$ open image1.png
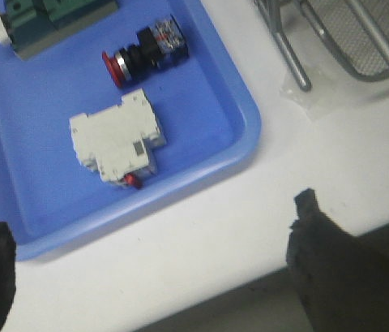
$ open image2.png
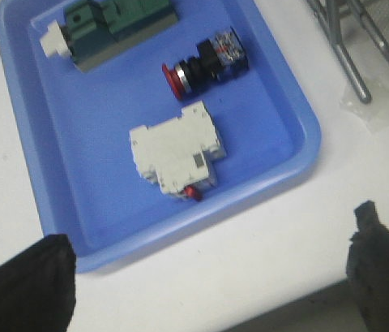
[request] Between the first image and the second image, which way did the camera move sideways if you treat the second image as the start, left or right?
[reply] right
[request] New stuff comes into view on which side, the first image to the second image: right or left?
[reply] left
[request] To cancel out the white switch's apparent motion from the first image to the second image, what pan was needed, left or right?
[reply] right
